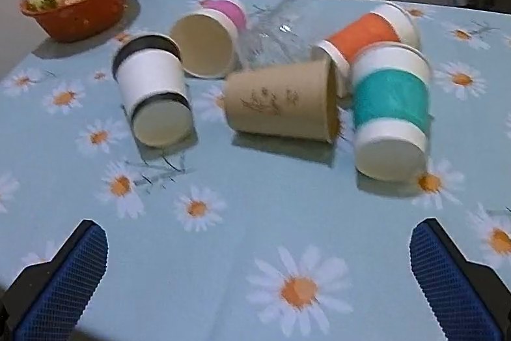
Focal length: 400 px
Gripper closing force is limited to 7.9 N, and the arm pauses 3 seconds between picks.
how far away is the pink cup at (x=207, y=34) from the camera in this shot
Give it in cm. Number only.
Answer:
40.6
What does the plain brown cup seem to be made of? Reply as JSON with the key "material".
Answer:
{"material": "paper"}
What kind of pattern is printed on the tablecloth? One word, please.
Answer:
Floral
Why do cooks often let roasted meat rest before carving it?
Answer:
Resting helps the meat hold on to its juices when it is cut.
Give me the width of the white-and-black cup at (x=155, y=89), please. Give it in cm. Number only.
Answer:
6.1
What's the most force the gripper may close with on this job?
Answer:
The gripper may close with at most 7.9 N.
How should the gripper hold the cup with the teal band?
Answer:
Gently, so it doesn't get crushed.
